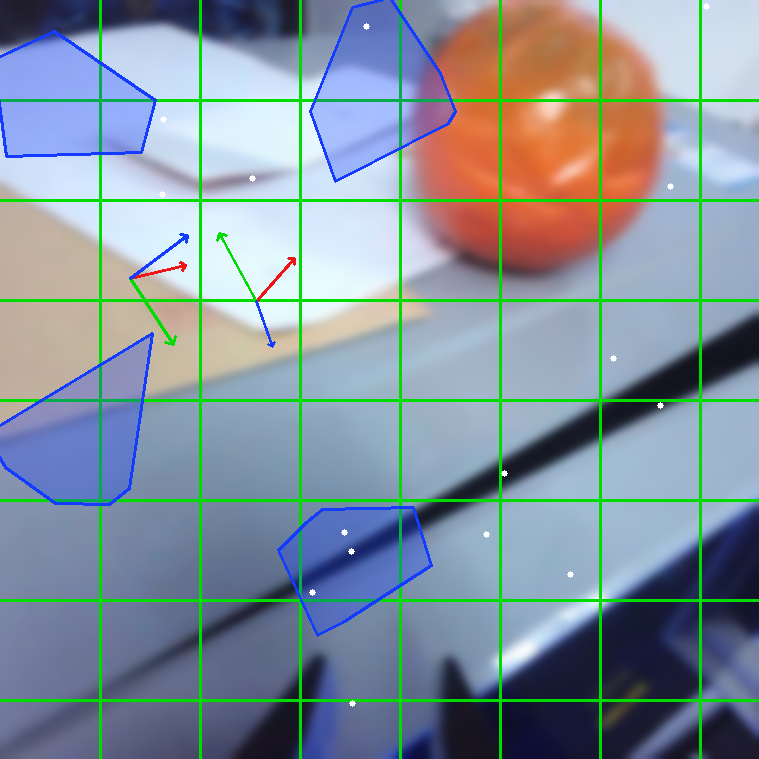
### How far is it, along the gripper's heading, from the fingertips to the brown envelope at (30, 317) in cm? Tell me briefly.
Around 9.0 centimetres forward.

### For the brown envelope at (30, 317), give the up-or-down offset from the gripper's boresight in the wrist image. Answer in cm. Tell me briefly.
Roughly 1.0 centimetres up.

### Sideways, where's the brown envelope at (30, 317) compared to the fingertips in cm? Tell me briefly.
9.1 centimetres to the left, roughly.

